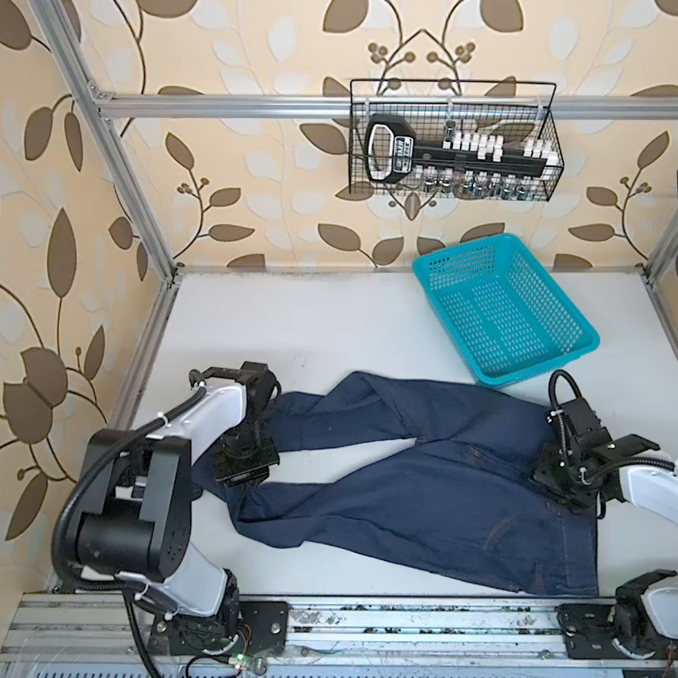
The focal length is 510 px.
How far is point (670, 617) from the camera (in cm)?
61.2
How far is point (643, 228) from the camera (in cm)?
116.8
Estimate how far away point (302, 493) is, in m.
0.861
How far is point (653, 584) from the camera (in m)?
0.660
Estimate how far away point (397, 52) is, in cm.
87.8
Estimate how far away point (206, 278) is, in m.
1.225
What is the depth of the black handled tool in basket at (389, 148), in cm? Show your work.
Actual size: about 11.7 cm
Opposite edges: (389, 112), (389, 183)
Size in the image = 183 - 112 = 71 px
Distance from the camera = focal length * actual size / size in the image = 510 * 11.7 / 71 = 84.0 cm
